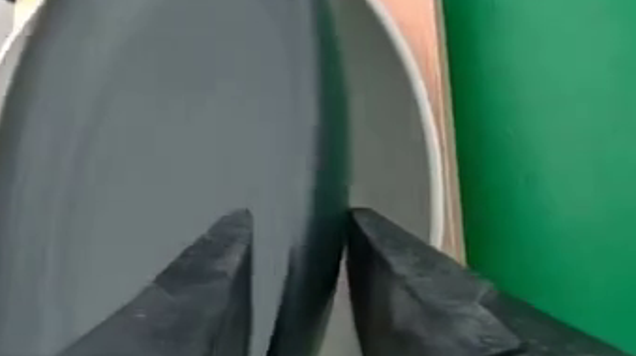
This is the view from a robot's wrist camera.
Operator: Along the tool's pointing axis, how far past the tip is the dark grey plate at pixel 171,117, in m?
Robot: Roughly 0.08 m
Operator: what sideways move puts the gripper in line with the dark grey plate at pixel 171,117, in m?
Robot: Left by 0.03 m
